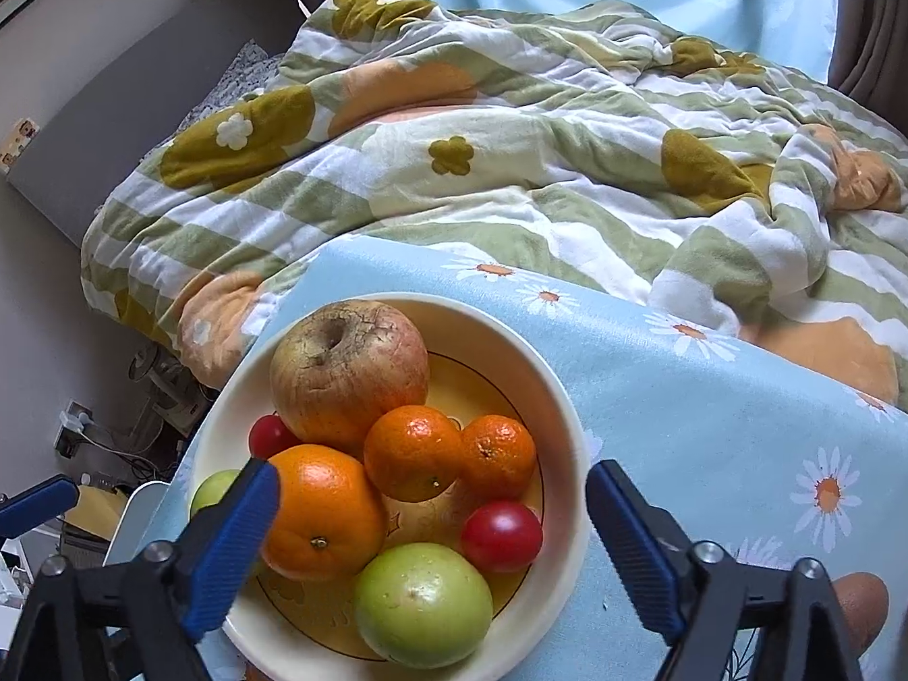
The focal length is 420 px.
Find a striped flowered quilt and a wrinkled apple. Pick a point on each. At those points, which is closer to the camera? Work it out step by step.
Striped flowered quilt: at (598, 146), depth ≈ 48.2 cm
Wrinkled apple: at (351, 363), depth ≈ 15.8 cm
Comparison: 15.8 < 48.2
Closer to the camera: wrinkled apple
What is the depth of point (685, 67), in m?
0.58
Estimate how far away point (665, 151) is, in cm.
43.2
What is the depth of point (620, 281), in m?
0.39
